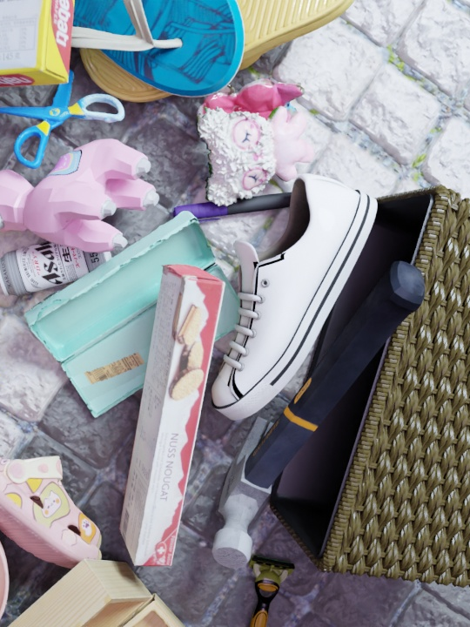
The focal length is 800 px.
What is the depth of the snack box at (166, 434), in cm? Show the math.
Edges: (196, 267), (139, 565)
Real span across the line of sight ~ 28.0 cm
Apparent span = sqrt((196 - 139)**2 + (565 - 267)**2) = 303 px
Distance = focal length * real span / apparent span = 800 * 28.0 / 303 = 73.9 cm
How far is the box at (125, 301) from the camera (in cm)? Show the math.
Edges: (57, 361), (216, 258)
Real span across the line of sight ~ 18.3 cm
Apparent span = sqrt((216 - 57)**2 + (361 - 258)**2) = 189 px
Distance = focal length * real span / apparent span = 800 * 18.3 / 189 = 77.5 cm
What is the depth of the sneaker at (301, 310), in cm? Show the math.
Edges: (333, 179), (217, 411)
Real span across the line of sight ~ 24.2 cm
Apparent span = sqrt((333 - 217)**2 + (411 - 179)**2) = 259 px
Distance = focal length * real span / apparent span = 800 * 24.2 / 259 = 74.7 cm
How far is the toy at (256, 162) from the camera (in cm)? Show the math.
Edges: (208, 155), (314, 155)
Real span across the line of sight ~ 9.8 cm
Apparent span = 314 - 208 = 106 px
Distance = focal length * real span / apparent span = 800 * 9.8 / 106 = 74.0 cm
